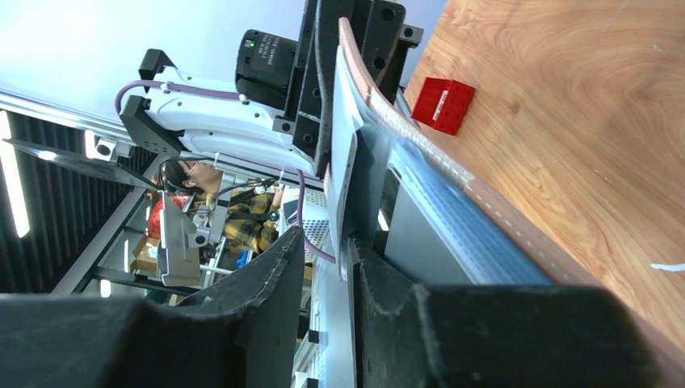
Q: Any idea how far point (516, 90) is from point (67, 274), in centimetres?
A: 505.6 centimetres
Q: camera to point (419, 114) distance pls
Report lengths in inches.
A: 19.8 inches
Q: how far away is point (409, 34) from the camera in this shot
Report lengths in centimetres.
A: 22.9 centimetres
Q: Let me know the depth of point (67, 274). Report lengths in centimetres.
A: 399.3 centimetres
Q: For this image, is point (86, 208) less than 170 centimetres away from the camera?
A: no
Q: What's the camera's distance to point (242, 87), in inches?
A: 12.2 inches
